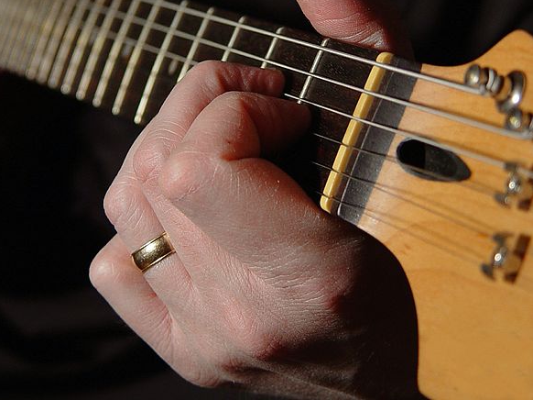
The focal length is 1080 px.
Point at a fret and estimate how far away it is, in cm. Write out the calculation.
Pixel: (158, 62)
Opposite edges: (135, 122), (183, 0)
Size in the image = √((183 − 135)² + (122 − 0)²) = 131 px
True size ≈ 4.7 cm
Depth = focal length × true size ÷ size in the image = 1080 × 4.7 ÷ 131 = 38.7 cm
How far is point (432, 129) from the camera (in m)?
0.299
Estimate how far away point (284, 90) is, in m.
0.337
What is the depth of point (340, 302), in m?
0.326
